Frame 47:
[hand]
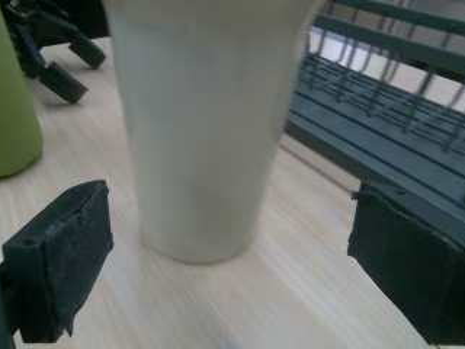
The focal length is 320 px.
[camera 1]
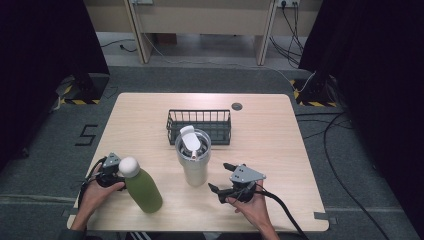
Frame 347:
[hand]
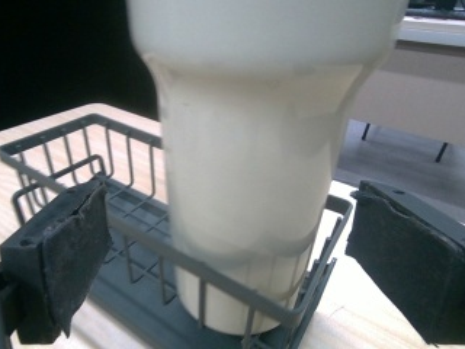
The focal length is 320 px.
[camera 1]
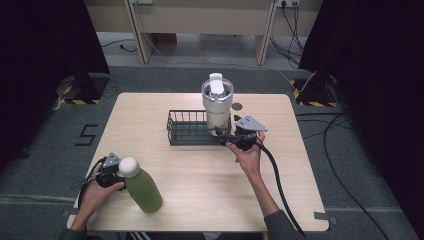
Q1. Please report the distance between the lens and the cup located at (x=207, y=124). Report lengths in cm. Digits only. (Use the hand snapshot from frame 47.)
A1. 12

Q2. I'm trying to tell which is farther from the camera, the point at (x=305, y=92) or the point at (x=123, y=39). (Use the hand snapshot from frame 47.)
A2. point at (x=305, y=92)

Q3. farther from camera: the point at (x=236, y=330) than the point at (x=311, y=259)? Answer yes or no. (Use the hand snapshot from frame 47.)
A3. No.

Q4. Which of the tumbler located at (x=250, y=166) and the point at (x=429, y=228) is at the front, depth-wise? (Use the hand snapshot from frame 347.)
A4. point at (x=429, y=228)

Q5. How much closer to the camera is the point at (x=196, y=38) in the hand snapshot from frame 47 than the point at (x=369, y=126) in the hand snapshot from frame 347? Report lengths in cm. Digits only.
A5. 214

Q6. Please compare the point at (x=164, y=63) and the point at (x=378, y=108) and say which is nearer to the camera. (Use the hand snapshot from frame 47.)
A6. point at (x=164, y=63)

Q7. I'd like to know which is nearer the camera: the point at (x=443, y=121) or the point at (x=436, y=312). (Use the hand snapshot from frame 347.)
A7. point at (x=436, y=312)

